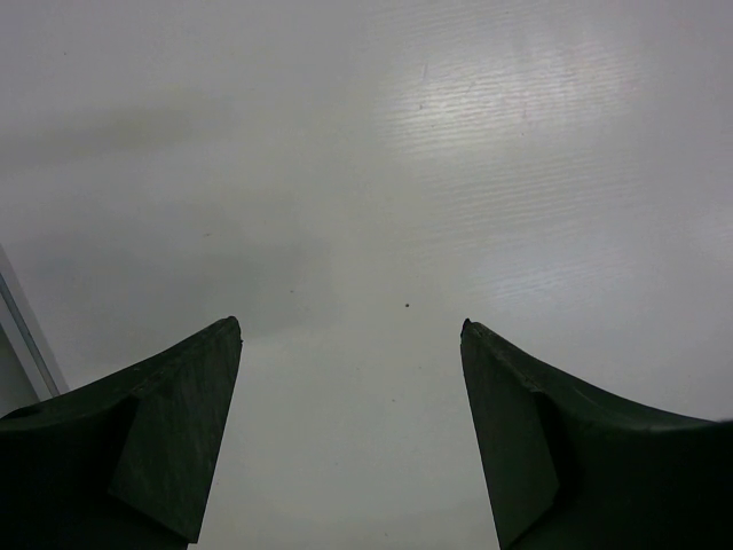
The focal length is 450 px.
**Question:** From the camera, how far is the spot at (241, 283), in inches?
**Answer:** 12.0 in

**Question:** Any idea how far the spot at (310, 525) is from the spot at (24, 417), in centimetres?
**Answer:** 35.9 cm

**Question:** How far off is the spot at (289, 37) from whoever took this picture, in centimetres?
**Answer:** 26.1 cm

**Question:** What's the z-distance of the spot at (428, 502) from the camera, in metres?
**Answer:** 0.381 m

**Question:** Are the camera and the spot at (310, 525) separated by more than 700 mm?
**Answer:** nope

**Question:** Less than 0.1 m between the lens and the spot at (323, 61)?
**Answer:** nope

